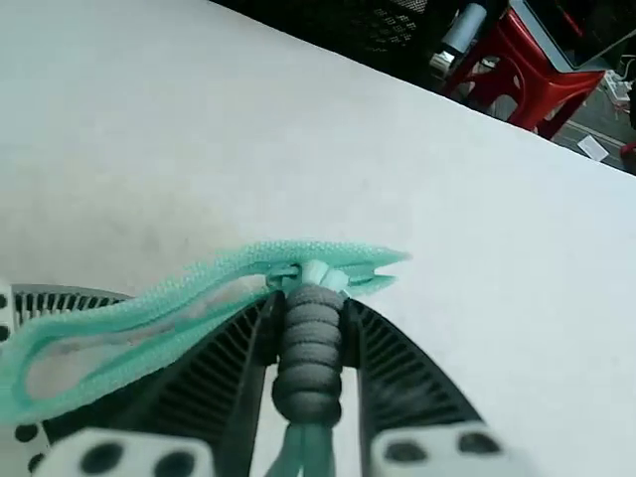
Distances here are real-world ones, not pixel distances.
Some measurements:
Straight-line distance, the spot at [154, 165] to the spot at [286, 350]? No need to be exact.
27 centimetres
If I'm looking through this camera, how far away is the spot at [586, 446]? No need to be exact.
35 centimetres
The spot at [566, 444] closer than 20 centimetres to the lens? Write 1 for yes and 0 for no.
0
